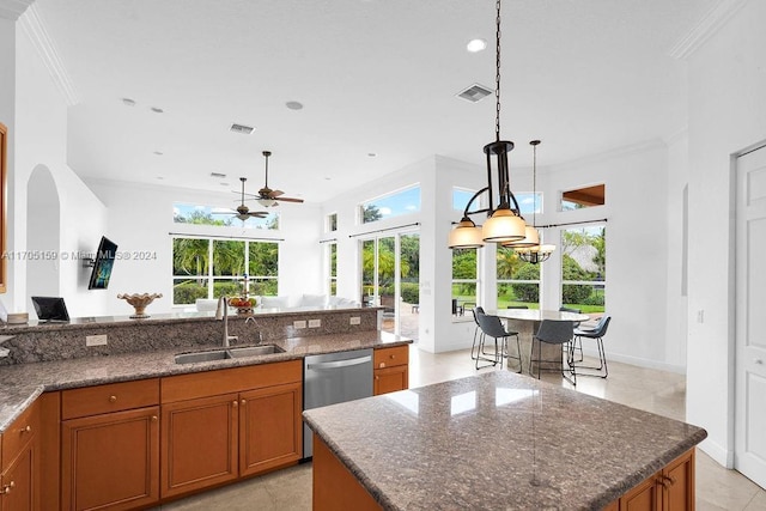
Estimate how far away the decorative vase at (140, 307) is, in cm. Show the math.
Edges: (117, 297), (163, 296)
Real size ≈ 34.0 cm
Size in pixels = √((163 - 117)² + (297 - 296)²) = 46 px
Focal length ≈ 380 px
Depth = focal length × real size / size in pixels = 380 × 34.0 / 46 = 280.9 cm
